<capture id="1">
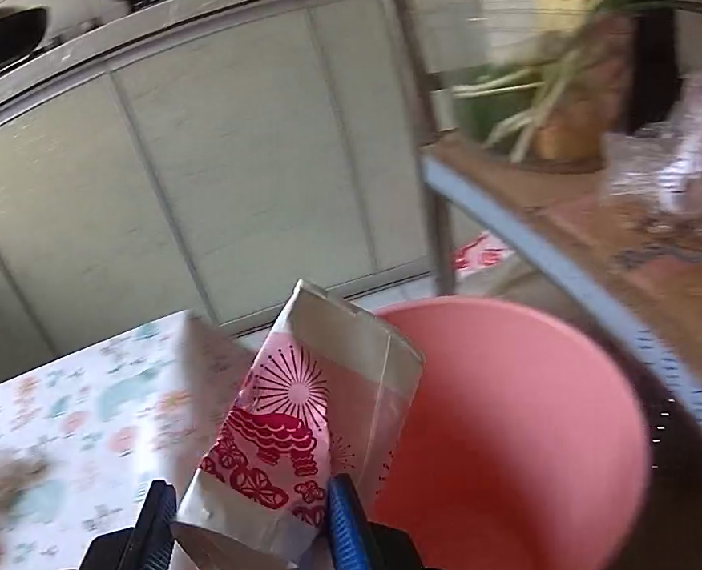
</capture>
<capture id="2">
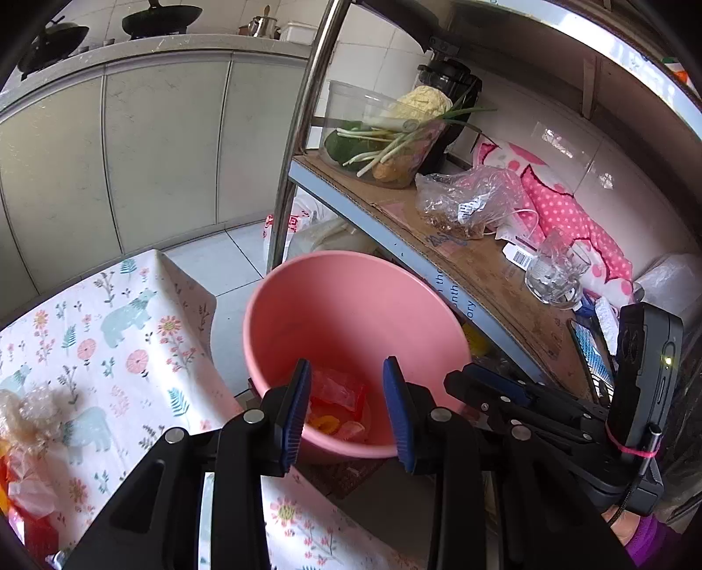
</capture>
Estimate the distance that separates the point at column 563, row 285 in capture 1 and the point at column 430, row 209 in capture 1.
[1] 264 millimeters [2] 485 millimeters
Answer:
[1]
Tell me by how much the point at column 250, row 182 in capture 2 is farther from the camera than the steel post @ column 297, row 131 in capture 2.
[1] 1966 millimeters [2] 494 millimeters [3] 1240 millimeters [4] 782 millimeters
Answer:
[2]
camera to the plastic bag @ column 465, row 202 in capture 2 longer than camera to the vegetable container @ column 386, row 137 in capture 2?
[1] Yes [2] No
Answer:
[2]
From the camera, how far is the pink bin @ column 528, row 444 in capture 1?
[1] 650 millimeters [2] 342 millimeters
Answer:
[2]
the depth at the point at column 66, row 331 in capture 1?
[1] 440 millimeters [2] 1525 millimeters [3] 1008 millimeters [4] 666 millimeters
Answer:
[3]
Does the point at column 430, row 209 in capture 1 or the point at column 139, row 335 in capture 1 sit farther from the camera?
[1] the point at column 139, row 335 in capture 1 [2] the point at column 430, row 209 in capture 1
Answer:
[2]
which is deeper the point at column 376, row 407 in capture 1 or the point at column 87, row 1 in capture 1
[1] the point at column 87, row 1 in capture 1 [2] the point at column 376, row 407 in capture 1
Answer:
[1]
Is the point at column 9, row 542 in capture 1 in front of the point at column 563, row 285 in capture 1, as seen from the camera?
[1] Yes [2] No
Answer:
[1]
